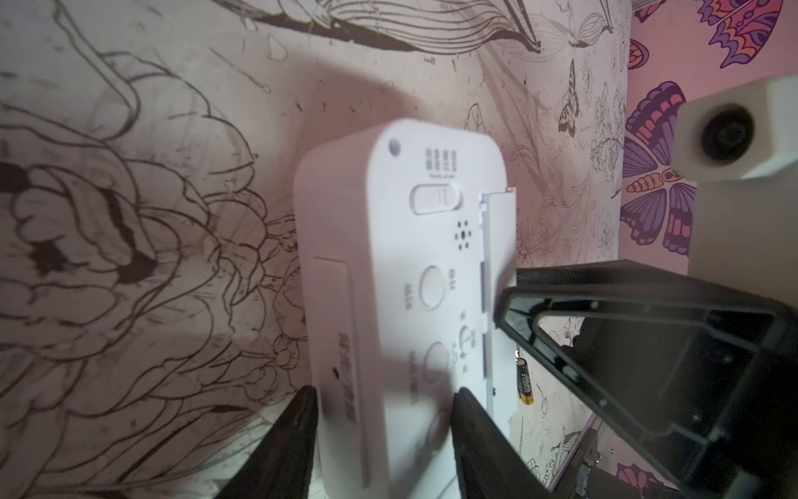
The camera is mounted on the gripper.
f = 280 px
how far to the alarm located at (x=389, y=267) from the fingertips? Roughly 5.1 cm
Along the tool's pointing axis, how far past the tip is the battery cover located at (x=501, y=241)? Roughly 3.8 cm
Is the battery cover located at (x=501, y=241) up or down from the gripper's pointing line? Up
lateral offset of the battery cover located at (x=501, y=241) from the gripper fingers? 4.6 cm to the right
